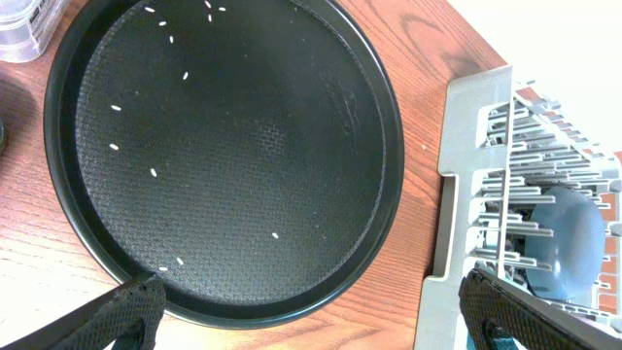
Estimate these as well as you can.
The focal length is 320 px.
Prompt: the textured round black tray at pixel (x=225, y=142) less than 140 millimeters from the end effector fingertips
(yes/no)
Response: no

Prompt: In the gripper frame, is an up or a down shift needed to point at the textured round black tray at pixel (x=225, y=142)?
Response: down

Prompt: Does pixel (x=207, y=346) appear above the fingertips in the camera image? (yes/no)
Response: no

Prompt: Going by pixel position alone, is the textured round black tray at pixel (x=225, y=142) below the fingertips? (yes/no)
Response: no

